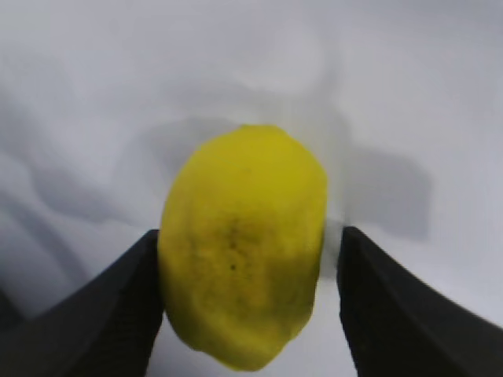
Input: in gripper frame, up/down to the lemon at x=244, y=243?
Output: 2.3 cm up
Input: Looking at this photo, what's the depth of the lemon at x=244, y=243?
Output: 8.7 cm
